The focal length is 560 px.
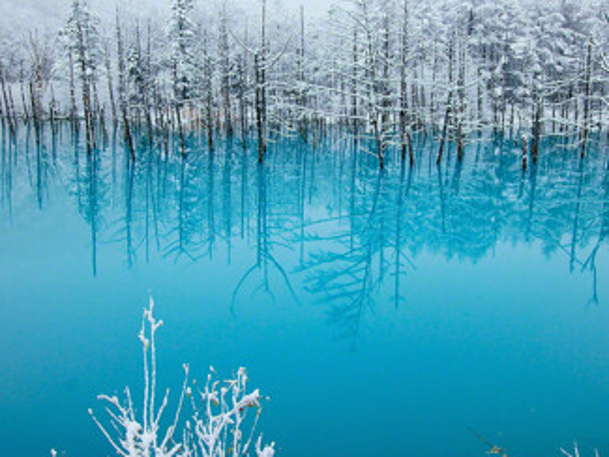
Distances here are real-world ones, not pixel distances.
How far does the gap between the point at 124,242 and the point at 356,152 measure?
27.8 meters

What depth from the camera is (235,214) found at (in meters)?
18.9

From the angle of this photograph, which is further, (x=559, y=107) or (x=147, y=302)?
(x=559, y=107)

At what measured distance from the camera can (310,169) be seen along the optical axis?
3112 centimetres

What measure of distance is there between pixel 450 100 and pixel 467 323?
2750 cm

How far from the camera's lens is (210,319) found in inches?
377

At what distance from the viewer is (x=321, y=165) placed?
3304 cm

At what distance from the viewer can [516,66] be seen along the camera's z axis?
51.2 m

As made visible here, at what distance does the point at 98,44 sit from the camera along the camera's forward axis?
2378 inches

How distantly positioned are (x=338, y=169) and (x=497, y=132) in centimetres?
2357

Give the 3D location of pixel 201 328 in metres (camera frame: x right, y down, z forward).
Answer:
(-1.72, 1.67, 9.14)

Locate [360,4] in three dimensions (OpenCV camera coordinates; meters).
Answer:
(2.53, -10.15, 25.91)

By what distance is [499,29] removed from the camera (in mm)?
50397

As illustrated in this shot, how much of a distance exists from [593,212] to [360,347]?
46.5ft

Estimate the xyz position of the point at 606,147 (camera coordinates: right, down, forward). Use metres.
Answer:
(22.59, -6.05, 42.68)

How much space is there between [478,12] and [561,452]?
5222 cm

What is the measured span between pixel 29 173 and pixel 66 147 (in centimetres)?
1537

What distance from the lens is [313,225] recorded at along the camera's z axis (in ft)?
57.3

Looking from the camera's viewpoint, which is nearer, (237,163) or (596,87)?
(237,163)

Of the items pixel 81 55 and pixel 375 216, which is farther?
pixel 81 55

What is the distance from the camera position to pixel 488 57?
173 feet

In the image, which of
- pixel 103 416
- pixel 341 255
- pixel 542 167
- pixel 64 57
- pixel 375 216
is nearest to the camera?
pixel 103 416

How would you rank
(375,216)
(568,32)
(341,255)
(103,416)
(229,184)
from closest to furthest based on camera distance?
(103,416) → (341,255) → (375,216) → (229,184) → (568,32)
